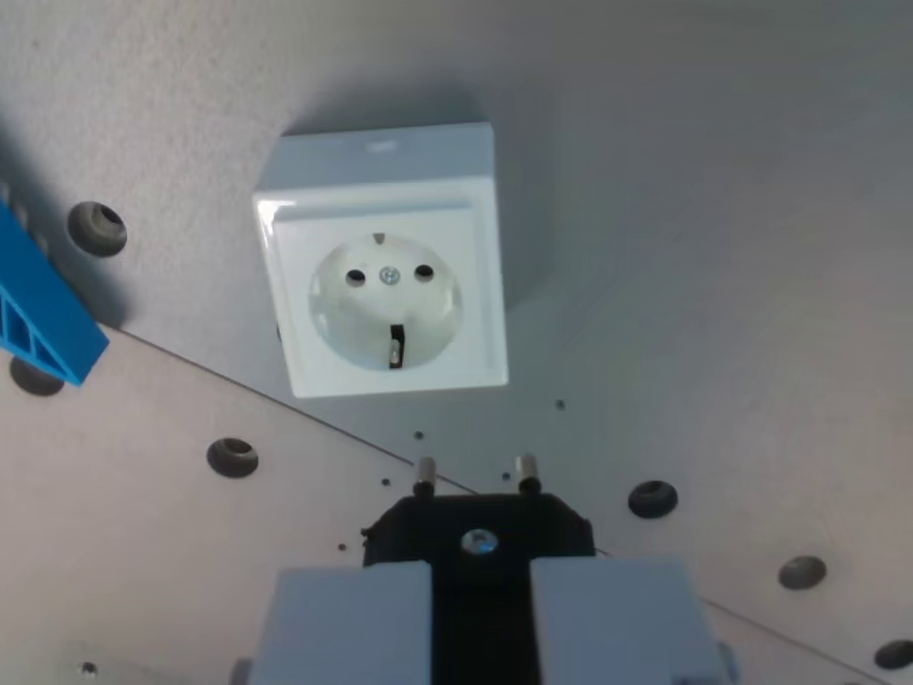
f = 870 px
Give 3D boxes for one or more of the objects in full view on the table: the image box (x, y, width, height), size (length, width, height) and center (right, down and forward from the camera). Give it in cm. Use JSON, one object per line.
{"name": "white power socket", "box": [254, 124, 254, 274], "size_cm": [6.0, 6.0, 5.1], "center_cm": [-1.8, -2.5, 24.6]}

